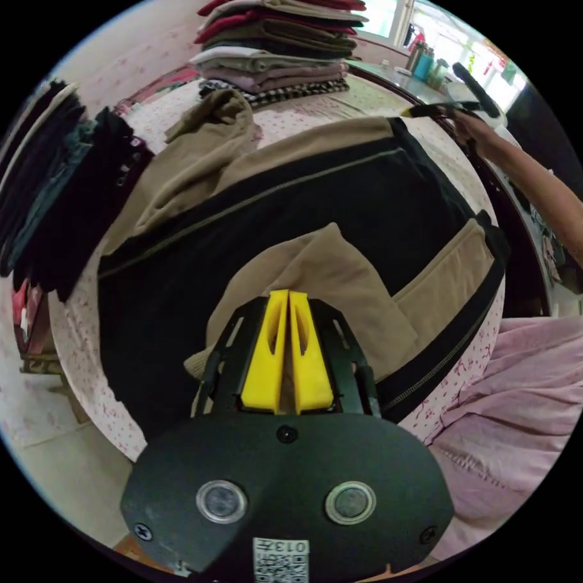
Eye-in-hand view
The camera depth at the surface at (234, 237) is 8.8 in.
The surface at (224, 293) appears at a camera distance of 8.4 in.
Between the surface at (169, 390) and the surface at (360, 190), the lens is nearest to the surface at (169, 390).
The camera's distance to the surface at (204, 228) comes out to 8.8 in.
As the crow flies, the surface at (290, 254) to the surface at (204, 228) is 5.2 in.
